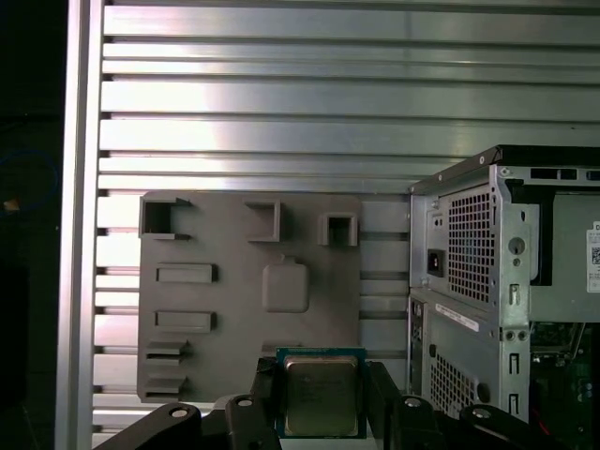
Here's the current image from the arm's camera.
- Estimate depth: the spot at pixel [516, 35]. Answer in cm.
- 38.2 cm
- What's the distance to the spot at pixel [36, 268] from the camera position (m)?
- 1.215 m
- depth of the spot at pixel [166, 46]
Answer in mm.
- 381 mm
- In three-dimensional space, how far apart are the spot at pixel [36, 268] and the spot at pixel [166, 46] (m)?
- 1.159 m
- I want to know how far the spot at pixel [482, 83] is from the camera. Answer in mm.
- 381 mm
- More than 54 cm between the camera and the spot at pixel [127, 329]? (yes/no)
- no
